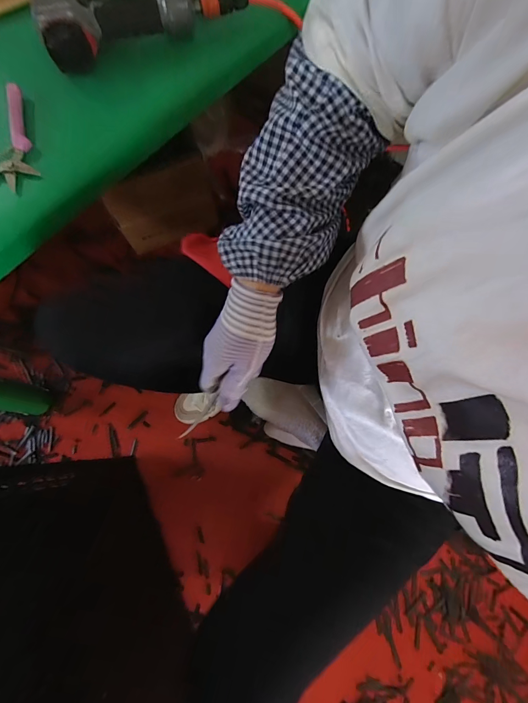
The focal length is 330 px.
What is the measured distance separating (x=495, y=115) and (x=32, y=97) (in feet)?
1.83

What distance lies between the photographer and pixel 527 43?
149 mm

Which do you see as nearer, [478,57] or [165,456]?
[478,57]

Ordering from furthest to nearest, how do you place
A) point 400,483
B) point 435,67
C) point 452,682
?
point 452,682 > point 400,483 > point 435,67

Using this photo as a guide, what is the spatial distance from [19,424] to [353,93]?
92.5cm

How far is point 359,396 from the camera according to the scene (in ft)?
1.10

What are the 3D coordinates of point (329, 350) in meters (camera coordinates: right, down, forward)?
(0.073, 0.001, 0.364)

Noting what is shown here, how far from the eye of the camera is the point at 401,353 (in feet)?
0.78

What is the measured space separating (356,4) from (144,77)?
1.205 feet

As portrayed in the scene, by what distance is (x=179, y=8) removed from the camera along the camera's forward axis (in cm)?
46.2

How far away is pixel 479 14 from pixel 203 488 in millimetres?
810

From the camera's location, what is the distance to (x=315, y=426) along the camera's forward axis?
0.53 metres

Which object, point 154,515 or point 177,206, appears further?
point 177,206

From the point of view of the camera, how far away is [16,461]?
775 mm

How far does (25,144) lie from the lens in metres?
0.44

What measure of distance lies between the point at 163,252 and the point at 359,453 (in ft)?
2.51

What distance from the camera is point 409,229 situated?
21.9cm

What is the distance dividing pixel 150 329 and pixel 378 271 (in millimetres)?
256

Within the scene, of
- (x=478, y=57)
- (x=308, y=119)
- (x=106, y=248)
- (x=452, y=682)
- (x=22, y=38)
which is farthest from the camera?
(x=106, y=248)

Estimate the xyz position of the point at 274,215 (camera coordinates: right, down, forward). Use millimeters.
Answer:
(10, -116, 294)

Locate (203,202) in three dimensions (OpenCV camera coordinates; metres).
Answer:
(-0.152, -0.376, 0.878)

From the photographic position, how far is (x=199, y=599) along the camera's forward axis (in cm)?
68.8

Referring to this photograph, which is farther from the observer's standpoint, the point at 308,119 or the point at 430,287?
the point at 308,119
